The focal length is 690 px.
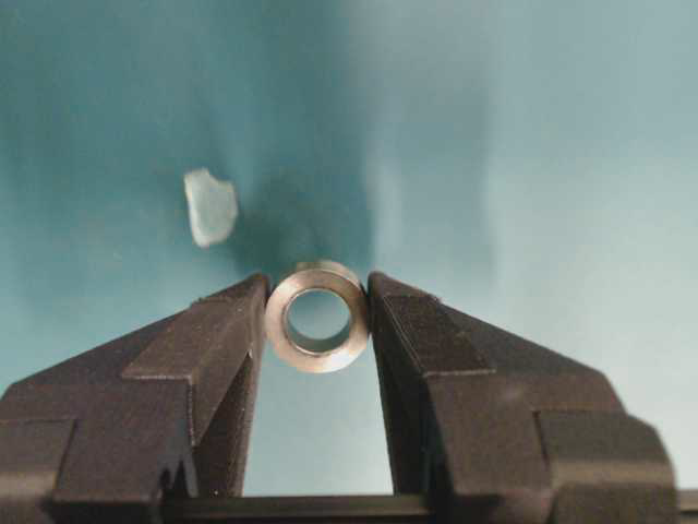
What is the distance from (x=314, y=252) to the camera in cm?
17.9

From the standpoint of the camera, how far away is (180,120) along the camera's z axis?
0.558ft

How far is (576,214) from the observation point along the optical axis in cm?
17.8

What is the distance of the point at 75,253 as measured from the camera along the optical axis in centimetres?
17.7

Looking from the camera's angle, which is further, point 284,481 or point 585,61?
point 284,481

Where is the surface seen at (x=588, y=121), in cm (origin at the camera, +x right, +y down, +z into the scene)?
(6.3, -3.4, 17.3)

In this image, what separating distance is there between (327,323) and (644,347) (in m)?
0.086

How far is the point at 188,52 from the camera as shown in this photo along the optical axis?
0.545 ft

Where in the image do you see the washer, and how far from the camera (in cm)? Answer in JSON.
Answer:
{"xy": [320, 360], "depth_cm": 16.3}

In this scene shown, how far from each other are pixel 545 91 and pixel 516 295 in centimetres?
5.3

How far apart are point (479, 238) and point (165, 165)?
0.082 m

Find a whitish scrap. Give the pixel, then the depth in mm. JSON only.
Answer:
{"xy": [209, 205], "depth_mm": 175}

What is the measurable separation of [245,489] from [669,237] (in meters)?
0.133

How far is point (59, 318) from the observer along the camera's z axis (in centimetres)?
18.1

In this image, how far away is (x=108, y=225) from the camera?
0.577ft

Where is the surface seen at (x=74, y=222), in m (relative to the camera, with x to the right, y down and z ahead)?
(-0.066, -0.009, 0.175)

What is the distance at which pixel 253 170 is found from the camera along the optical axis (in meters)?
0.174
